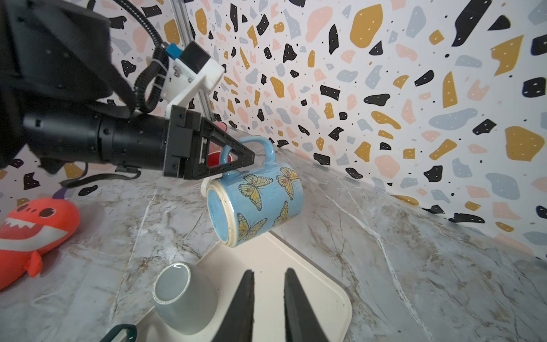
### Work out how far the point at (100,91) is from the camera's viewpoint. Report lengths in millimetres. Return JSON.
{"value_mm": 167}

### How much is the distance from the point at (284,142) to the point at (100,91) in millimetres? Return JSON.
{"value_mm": 537}

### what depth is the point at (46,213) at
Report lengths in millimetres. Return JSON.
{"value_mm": 405}

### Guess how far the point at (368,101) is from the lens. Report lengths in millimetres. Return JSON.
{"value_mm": 434}

